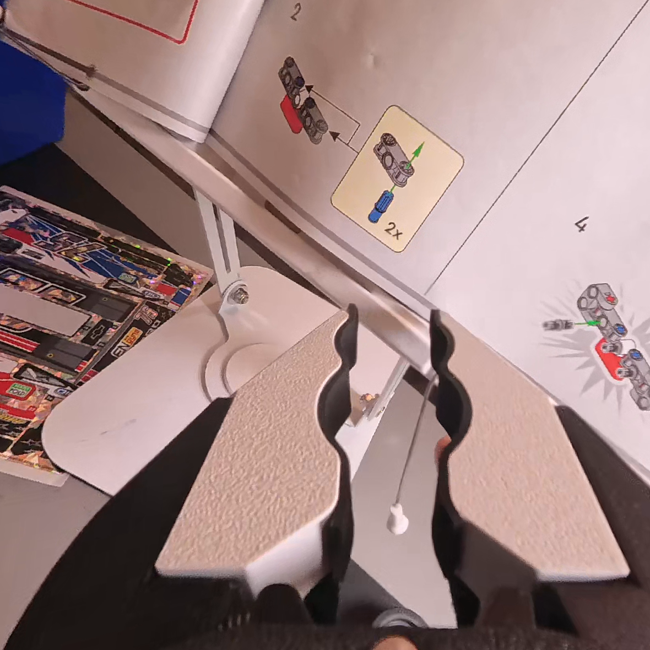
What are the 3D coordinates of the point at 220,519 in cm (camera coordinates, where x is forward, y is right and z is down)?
(7.1, -1.5, 3.1)

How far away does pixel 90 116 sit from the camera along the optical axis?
50.2cm

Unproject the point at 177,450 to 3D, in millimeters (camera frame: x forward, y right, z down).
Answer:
(86, -26, 24)

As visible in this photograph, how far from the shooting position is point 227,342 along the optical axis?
13.25 inches

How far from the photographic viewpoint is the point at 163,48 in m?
0.179

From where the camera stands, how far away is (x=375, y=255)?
155mm

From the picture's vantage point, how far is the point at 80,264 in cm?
36.0

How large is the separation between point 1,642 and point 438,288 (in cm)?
23.0

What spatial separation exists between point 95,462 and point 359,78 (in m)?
0.231

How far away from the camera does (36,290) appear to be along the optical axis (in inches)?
13.10

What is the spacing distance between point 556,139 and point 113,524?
0.152 m

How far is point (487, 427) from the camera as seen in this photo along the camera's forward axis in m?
0.082

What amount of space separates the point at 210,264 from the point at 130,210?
0.269 ft

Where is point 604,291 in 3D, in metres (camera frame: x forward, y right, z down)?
(0.138, 0.096, -0.011)

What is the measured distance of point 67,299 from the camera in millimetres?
335

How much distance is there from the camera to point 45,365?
29.6 centimetres
